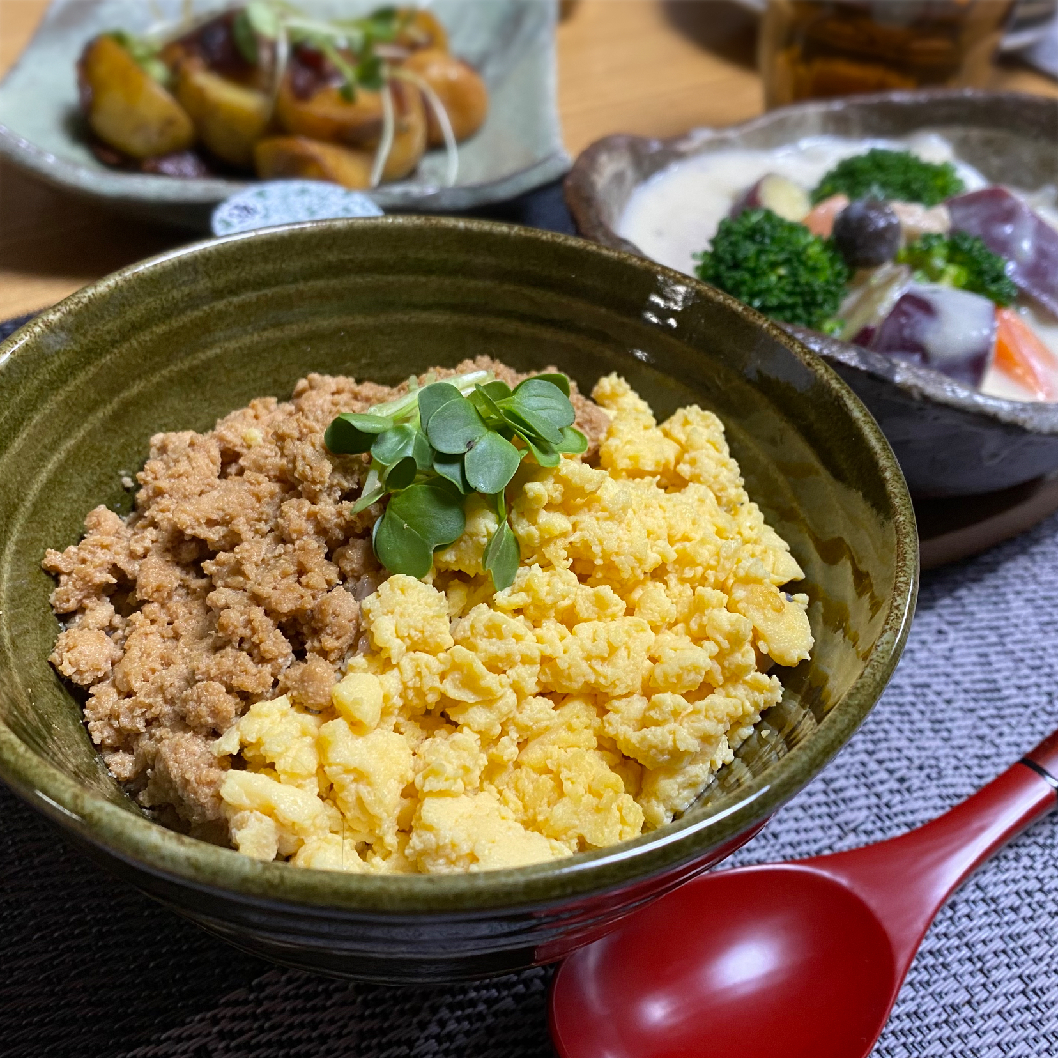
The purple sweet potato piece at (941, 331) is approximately 0.026 metres in width.
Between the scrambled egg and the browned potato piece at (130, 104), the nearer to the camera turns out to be the scrambled egg.
